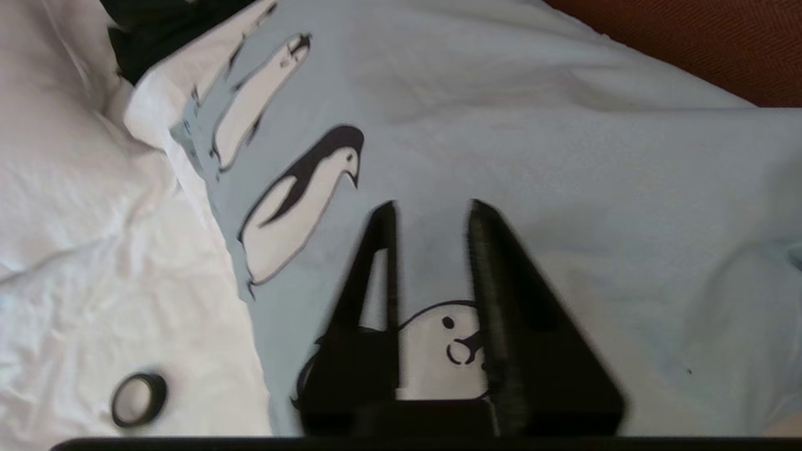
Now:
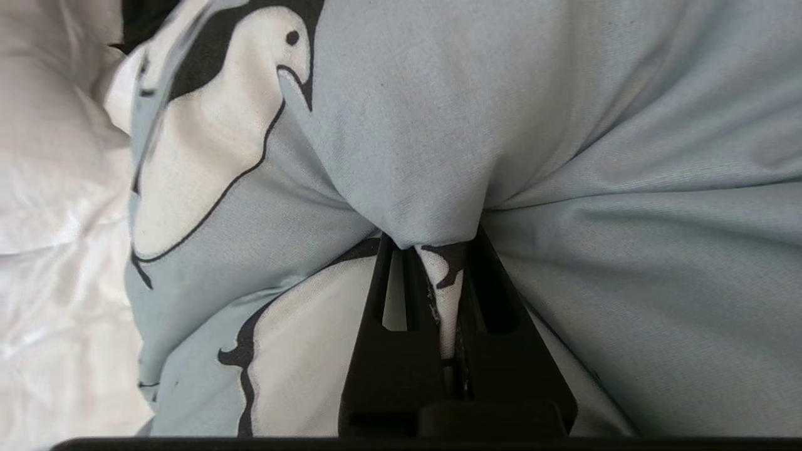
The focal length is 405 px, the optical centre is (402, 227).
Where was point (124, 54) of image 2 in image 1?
[127, 81]
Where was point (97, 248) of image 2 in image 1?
[141, 234]
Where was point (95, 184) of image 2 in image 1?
[132, 184]
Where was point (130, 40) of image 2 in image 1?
[128, 69]
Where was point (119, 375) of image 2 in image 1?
[187, 311]
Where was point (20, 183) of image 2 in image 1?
[74, 189]
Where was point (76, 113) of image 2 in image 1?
[102, 131]
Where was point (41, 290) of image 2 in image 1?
[105, 270]
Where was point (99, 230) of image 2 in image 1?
[139, 220]
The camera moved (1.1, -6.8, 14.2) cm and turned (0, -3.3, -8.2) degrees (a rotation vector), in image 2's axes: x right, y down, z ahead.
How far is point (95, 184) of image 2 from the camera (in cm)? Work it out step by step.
In image 1: (132, 184)
Lens distortion: small
Corrected for the turn = (132, 184) rotated by (0, 3.3, 8.2) degrees = (173, 150)
Parallax in x = 173 - 95 = 78 px
Pixels from centre = 173 - 402 = -229 px
Depth = (focal length × move right - pixels from centre × move ahead) / parallax = (405 × 1.1 - (-229) × 14.2) / 78 = (445.5 - (-3251.8)) / 78 = 3697.3 / 78 = 47.4 cm
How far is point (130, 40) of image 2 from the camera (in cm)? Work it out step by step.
In image 1: (128, 69)
Lens distortion: small
Corrected for the turn = (128, 69) rotated by (0, 3.3, 8.2) degrees = (185, 40)
Parallax in x = 185 - 130 = 55 px
Pixels from centre = 185 - 402 = -217 px
Depth = (focal length × move right - pixels from centre × move ahead) / parallax = (405 × 1.1 - (-217) × 14.2) / 55 = (445.5 - (-3081.4)) / 55 = 3526.9 / 55 = 64.1 cm
